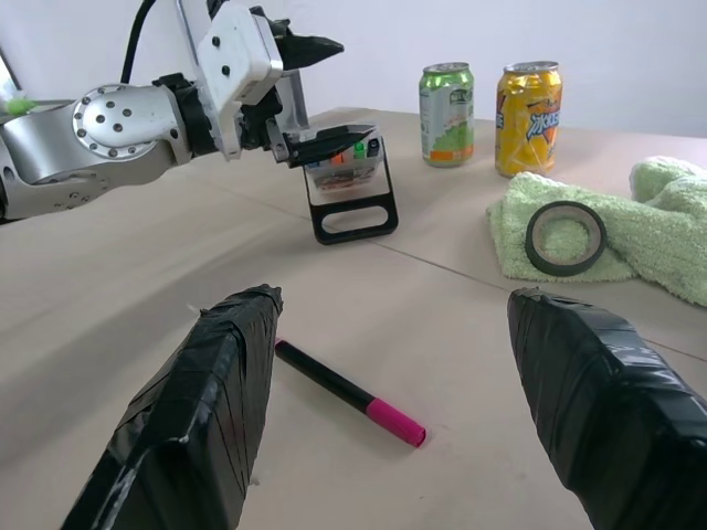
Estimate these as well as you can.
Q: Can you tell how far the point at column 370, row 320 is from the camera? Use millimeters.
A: 303 mm
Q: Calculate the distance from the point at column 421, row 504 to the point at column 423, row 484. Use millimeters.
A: 10 mm
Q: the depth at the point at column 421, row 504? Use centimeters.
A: 19.1 cm
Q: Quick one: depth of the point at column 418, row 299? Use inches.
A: 12.5 in
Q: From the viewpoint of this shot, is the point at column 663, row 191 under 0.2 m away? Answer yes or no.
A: No
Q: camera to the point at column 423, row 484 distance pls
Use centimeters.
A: 19.9 cm
